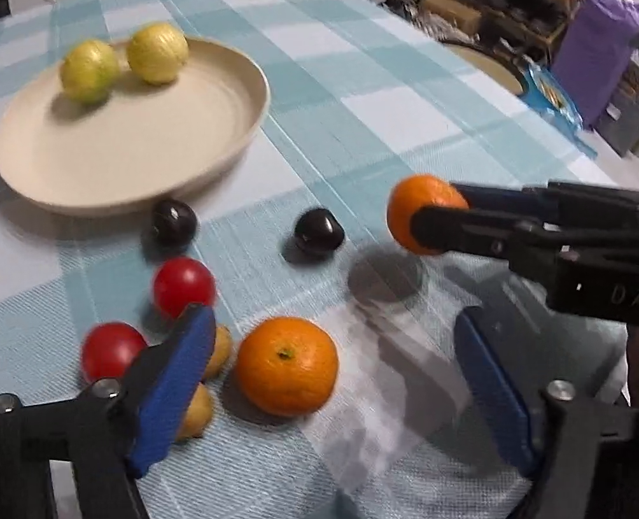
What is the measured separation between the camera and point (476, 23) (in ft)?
4.57

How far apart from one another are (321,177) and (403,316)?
0.10 m

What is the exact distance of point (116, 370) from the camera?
130 millimetres

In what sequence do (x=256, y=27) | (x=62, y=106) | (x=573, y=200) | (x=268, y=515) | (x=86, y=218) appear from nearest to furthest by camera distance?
1. (x=268, y=515)
2. (x=573, y=200)
3. (x=86, y=218)
4. (x=62, y=106)
5. (x=256, y=27)

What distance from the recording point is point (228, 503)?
0.433 ft

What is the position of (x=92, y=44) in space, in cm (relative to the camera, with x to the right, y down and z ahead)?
(-16.7, -14.8, 21.6)

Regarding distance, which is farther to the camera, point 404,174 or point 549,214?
point 404,174

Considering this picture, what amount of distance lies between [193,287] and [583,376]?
21.2cm

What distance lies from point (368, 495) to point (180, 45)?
0.998 ft

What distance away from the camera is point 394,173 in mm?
253

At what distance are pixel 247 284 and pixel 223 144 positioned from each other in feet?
0.34

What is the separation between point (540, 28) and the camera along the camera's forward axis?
1.23m

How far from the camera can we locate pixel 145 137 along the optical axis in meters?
0.23

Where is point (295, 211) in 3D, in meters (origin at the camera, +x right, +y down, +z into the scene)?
(-0.014, -0.027, 0.222)

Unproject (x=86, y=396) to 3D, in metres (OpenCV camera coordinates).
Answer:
(-0.049, 0.031, 0.069)

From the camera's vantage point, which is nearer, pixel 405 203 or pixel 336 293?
pixel 405 203

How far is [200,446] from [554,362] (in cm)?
18.3

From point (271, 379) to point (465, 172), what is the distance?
208 mm

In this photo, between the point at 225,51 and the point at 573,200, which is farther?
the point at 225,51

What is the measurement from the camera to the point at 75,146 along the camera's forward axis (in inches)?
8.67

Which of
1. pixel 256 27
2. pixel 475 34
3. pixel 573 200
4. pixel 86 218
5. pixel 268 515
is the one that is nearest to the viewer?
pixel 268 515

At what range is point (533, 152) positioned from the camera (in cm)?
29.8

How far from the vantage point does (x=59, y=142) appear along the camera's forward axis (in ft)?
0.72
